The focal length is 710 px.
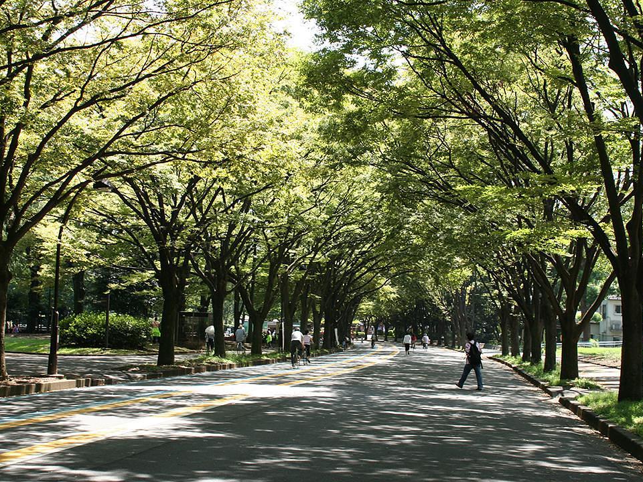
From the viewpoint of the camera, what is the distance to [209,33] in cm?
1348

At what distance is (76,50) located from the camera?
43.8ft

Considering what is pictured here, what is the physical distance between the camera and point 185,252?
1021 inches

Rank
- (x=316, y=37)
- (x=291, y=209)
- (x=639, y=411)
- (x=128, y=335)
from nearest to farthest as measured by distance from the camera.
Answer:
1. (x=639, y=411)
2. (x=316, y=37)
3. (x=291, y=209)
4. (x=128, y=335)

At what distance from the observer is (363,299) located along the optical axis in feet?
258

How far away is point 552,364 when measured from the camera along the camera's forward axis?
25543mm

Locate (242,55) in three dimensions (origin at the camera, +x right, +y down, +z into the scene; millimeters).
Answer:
(-1680, -3932, 15032)

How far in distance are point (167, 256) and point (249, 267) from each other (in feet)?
38.2

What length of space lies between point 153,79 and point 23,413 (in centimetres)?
731

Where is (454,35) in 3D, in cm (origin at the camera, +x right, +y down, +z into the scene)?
(267, -413, 1438)

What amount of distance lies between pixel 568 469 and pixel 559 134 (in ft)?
27.5

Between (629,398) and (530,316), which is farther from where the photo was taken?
(530,316)

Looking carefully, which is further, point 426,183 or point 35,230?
point 35,230

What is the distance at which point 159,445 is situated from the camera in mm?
8183

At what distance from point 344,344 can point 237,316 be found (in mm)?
13467

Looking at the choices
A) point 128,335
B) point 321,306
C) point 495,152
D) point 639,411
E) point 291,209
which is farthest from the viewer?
point 321,306

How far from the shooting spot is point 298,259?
120 ft

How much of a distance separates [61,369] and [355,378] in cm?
900

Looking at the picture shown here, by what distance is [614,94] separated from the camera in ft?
48.3

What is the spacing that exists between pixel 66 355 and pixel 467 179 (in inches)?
764

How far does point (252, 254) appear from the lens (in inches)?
1549

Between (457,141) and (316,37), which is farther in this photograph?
(457,141)

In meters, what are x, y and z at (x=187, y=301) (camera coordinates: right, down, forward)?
(-11.96, 5.40, 63.18)
